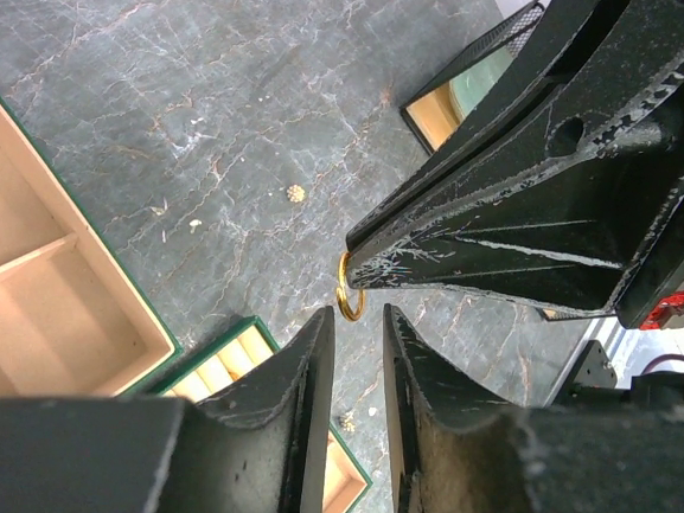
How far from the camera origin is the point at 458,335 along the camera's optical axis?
44.9cm

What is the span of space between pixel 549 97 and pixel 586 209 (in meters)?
0.03

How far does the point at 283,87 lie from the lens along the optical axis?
1.269ft

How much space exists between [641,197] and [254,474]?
102 mm

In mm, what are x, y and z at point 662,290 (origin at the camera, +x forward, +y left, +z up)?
(110, -79, -8)

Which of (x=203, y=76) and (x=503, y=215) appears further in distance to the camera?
(x=203, y=76)

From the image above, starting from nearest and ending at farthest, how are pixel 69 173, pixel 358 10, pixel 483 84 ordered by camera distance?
pixel 69 173, pixel 358 10, pixel 483 84

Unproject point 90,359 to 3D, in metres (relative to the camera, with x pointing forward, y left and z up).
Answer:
(0.274, 0.146, -0.060)

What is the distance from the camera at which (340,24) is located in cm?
43.4

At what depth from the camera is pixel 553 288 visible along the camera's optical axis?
0.451 feet

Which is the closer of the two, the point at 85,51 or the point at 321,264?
the point at 85,51

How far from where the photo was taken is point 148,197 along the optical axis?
1.027 ft

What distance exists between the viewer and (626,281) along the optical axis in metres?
0.12

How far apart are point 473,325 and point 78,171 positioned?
1.190 ft

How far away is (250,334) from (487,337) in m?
0.27

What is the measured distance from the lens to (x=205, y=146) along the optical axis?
1.117ft

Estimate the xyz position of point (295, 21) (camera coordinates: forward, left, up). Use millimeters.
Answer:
(405, 40, 204)

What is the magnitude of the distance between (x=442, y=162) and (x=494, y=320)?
39.3 cm

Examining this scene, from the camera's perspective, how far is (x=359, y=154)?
41.9 cm

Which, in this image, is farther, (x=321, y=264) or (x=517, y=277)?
(x=321, y=264)

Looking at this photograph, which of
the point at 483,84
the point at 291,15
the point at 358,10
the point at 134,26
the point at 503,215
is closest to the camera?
the point at 503,215

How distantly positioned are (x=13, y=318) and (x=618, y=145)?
293mm

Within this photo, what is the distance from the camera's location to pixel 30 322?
26.2cm
